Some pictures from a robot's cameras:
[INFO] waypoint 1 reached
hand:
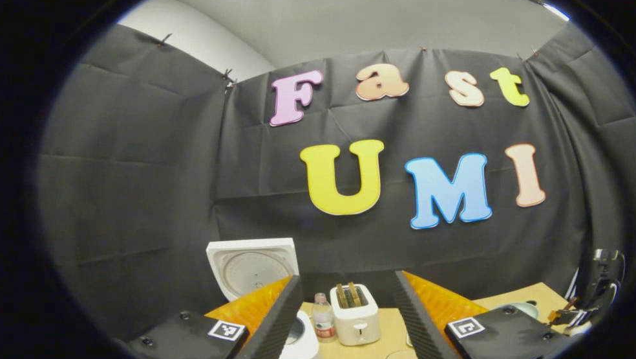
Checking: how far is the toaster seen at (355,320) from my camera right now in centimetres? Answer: about 43.5 cm
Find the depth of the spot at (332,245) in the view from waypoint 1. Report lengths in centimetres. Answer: about 84.5 cm
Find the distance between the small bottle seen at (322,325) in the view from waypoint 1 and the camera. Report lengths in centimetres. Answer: about 48.7 cm
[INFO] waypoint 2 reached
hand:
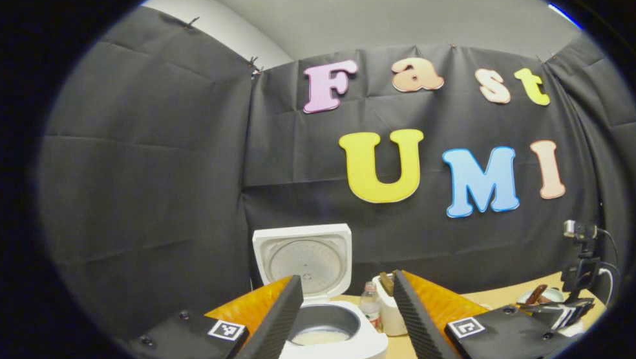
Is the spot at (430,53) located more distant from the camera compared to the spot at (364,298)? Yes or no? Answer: yes
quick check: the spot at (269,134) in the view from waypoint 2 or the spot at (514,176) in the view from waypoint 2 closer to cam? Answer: the spot at (514,176) in the view from waypoint 2
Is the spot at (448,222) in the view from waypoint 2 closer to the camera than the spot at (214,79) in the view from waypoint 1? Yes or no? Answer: yes
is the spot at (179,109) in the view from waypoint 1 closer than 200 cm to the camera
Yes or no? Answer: yes
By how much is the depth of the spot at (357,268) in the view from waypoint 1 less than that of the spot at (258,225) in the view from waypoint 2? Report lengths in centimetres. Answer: 21.5 cm
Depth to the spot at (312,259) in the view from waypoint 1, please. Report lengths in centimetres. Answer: about 86.6 cm
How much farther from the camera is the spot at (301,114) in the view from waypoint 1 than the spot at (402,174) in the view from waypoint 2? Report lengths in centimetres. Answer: 19.3 cm
